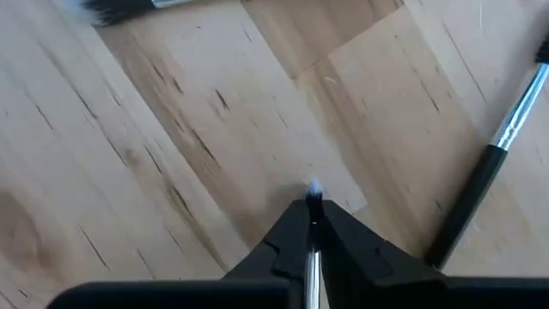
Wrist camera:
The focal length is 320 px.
1. Is the spoolie brush @ column 498, row 167 in excess of 5cm from the lens? Answer yes or no.
Yes.
2. the depth at pixel column 178, row 112 in cm?
9.6cm.
3. Estimate the distance between the camera and pixel column 461, row 204. (Unit: cm)
9.5cm or so.
4. I want to know how far pixel column 388, row 189 is from the camera. (Unit: cm)
Close to 9.7cm.
5. Give the depth of pixel column 188, row 67 relative to the camera. (Unit: cm)
The camera is 9.4cm from pixel column 188, row 67.
